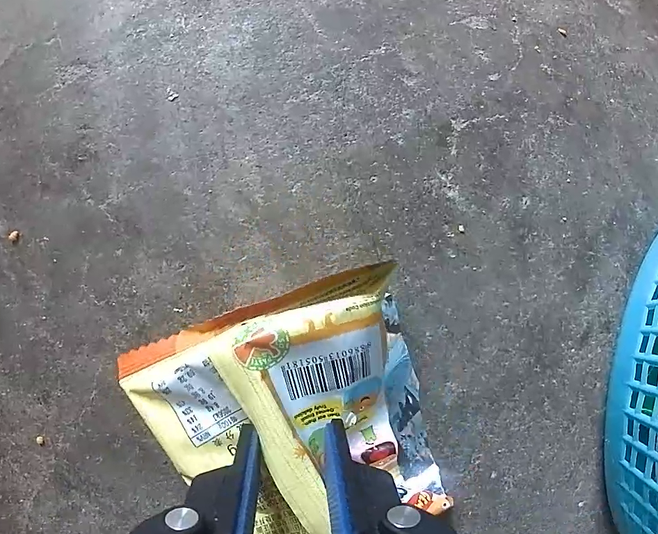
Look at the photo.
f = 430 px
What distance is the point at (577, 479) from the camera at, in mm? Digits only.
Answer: 132
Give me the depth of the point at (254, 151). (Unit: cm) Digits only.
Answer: 14.0
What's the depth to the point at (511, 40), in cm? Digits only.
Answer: 14.7
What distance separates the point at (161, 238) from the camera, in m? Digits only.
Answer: 0.137
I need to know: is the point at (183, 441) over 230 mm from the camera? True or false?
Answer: False
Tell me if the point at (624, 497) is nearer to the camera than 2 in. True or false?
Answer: False
